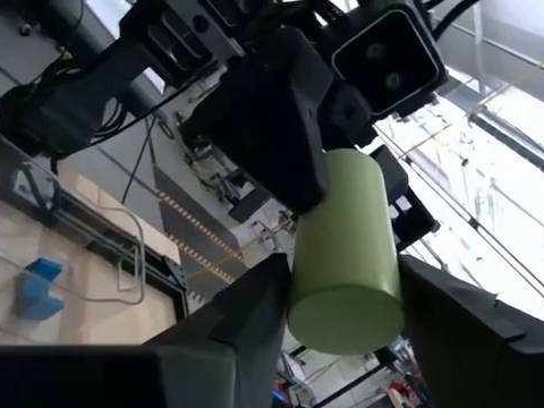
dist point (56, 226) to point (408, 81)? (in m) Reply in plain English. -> ~0.543 m
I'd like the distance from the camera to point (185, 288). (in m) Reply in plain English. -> It's roughly 0.752 m from the lens.
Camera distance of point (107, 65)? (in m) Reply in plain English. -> Approximately 0.465 m.
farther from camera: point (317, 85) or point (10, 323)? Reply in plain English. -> The farther one is point (10, 323).
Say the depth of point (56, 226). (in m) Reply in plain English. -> 0.561 m.
